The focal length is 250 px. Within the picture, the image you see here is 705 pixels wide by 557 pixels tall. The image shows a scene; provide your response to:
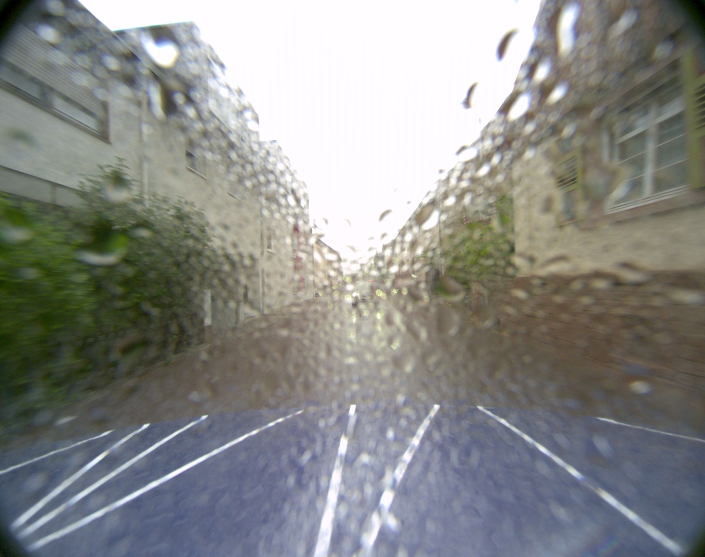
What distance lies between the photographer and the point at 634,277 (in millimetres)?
3172

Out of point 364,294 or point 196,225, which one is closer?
point 196,225

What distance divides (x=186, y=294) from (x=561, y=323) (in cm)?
698

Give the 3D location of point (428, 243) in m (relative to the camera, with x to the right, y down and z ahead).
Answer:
(5.64, -2.87, 18.73)

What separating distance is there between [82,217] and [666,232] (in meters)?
7.94

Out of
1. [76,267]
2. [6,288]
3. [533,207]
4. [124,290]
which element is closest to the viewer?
[6,288]

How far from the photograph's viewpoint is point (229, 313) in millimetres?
9661

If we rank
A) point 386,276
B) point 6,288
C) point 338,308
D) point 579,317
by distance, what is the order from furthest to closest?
point 386,276, point 338,308, point 579,317, point 6,288

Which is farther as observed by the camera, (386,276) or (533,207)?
(386,276)

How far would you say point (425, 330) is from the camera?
7716mm

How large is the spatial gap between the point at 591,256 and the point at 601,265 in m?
0.21

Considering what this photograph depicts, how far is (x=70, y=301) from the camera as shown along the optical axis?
2.78 metres

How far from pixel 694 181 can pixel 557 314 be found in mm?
2424

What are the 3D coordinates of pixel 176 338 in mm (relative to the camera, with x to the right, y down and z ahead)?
(-3409, 1094, 4756)

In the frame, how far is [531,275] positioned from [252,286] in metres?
10.6

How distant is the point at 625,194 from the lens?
3.46m

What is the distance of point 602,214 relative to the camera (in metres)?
3.63

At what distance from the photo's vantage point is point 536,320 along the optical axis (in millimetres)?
4852

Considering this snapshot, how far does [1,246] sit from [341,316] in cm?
959

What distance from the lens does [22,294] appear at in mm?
2365

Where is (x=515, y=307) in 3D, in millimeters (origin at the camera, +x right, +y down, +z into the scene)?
(3557, 569, 5434)

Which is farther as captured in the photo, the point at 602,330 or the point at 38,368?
the point at 602,330

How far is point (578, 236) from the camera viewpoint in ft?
12.9
